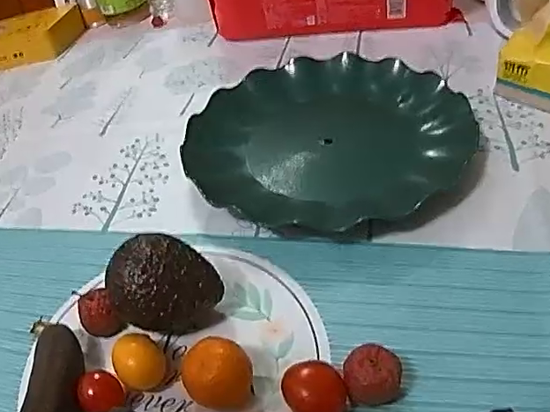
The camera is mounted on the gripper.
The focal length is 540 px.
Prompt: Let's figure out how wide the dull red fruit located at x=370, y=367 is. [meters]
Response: Best guess: 0.03m.

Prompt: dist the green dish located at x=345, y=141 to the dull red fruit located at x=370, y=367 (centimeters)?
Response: Looks like 23cm.

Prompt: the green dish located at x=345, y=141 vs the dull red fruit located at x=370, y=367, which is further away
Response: The green dish is deeper.

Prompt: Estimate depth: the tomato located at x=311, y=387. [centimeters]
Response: Its depth is about 27cm.

